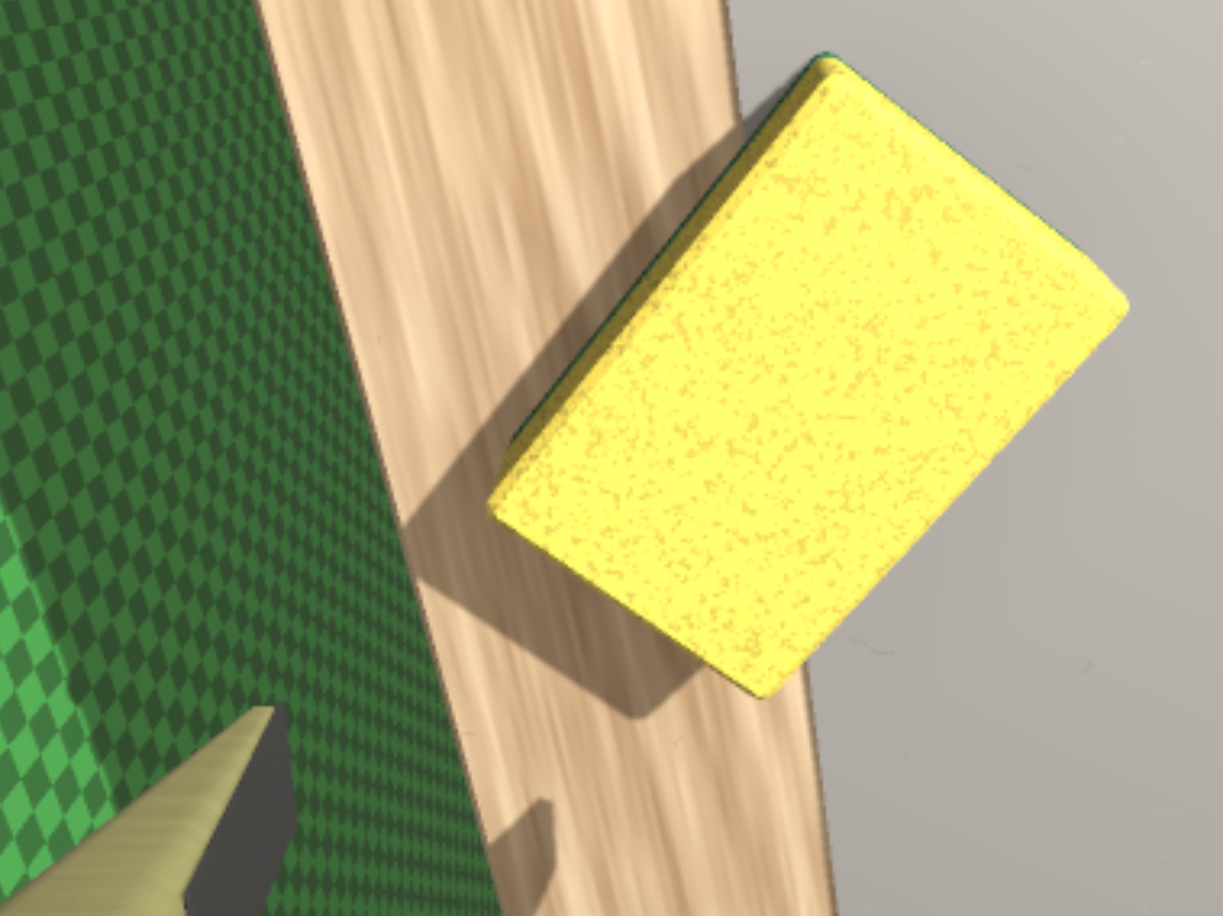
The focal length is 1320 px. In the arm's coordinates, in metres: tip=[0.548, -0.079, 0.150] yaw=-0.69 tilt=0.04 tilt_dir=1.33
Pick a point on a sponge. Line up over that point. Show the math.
Sponge: pixel (801, 382)
Going straight down, the gripper lands at: (769, 439)
Offset right in the image ≈ 0.005 m
Offset up in the image ≈ 0.011 m
Image right, in the arm's axes = (cos(yaw), sin(yaw)) = (cos(-0.69), sin(-0.69)) = (0.771, -0.637)
Image up, in the arm's axes = (-sin(yaw), cos(yaw)) = (0.637, 0.771)
Move = offset right · image right + offset up · image up = 0.005 · (0.771, -0.637) + 0.011 · (0.637, 0.771) = (0.011, 0.005) m
Target = tip + move = (0.548, -0.079) + (0.011, 0.005) = (0.559, -0.074) m
Distance to move = √(0.011² + 0.005²) = 0.012 m
Lined up to begin with (within 0.02 m)? 0.012 < 0.02, so yes
